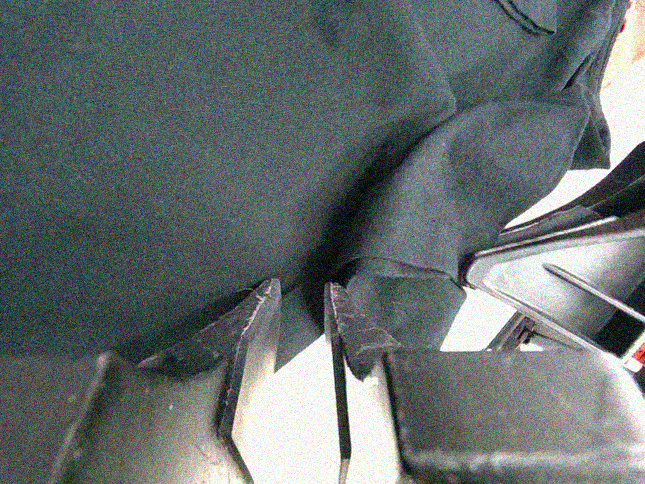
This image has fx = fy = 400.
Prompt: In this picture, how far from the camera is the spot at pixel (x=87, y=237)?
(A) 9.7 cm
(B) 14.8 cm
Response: (A)

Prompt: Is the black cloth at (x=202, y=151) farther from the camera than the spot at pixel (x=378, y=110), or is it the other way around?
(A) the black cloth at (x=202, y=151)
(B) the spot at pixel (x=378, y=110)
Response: (B)

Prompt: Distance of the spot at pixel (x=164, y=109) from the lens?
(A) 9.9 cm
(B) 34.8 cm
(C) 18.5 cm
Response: (A)

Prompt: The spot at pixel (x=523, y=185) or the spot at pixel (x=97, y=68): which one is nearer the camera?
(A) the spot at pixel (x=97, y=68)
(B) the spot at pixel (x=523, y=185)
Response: (A)

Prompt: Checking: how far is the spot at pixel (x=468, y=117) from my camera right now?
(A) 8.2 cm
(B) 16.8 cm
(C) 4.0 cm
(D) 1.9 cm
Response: (B)

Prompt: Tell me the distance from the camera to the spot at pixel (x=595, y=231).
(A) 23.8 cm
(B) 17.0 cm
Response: (B)

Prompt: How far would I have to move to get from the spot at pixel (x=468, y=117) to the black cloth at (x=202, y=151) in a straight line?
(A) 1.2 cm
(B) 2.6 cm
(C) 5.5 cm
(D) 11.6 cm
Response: (D)

